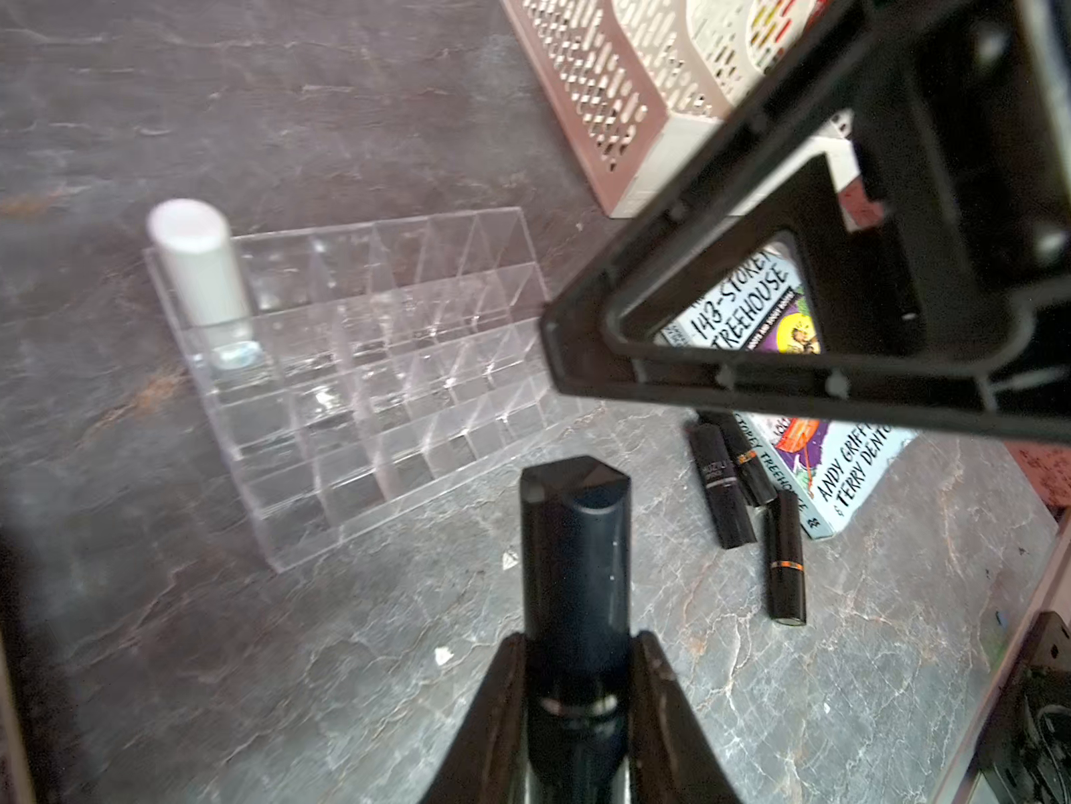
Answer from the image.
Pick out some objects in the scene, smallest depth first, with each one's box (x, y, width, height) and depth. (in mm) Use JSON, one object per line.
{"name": "white cylindrical bottle", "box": [147, 198, 115, 173], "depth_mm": 130}
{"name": "clear acrylic organizer", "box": [146, 208, 445, 362], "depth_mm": 235}
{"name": "white plastic basket", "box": [503, 0, 229, 217], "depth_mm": 330}

